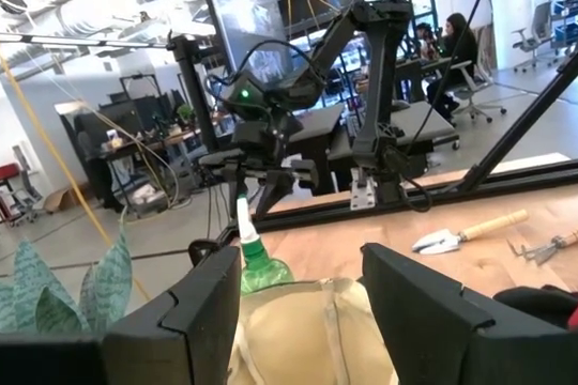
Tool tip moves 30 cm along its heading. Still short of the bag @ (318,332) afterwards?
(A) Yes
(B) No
B
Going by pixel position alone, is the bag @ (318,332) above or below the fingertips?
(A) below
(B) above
A
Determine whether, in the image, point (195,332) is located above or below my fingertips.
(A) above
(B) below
B
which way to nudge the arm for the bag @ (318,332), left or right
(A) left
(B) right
B
